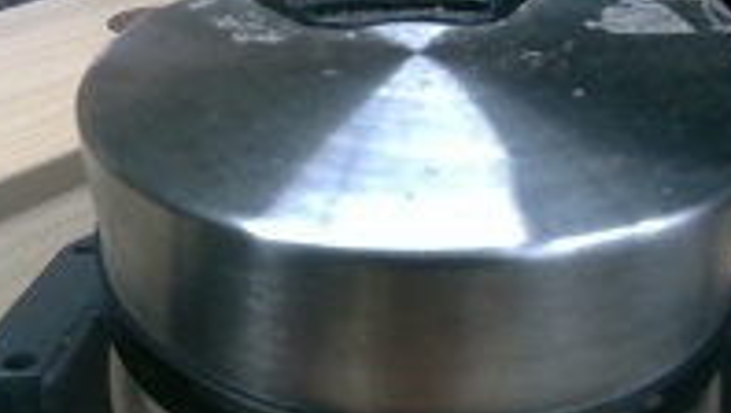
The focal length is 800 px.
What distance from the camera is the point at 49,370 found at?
0.069 m

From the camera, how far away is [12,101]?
1.319ft

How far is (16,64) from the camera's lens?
0.452 meters

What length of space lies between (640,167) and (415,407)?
0.024 m

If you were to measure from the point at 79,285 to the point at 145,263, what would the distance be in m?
0.027

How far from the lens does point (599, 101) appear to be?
0.220 ft

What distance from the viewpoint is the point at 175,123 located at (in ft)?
0.210

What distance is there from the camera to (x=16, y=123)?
37.9 cm

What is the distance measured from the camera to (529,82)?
69 mm

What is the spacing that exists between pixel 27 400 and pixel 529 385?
4.2 centimetres

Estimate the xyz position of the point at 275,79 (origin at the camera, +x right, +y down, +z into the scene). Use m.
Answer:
(-0.008, -0.011, 0.070)

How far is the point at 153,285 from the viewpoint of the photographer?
0.200 ft

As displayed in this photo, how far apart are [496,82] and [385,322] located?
26mm

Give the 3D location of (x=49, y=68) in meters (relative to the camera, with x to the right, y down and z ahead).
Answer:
(-0.179, -0.079, 0.445)

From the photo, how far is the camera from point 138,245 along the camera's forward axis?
60 millimetres

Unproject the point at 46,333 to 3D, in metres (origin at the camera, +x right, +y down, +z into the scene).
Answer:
(-0.030, 0.012, 0.074)
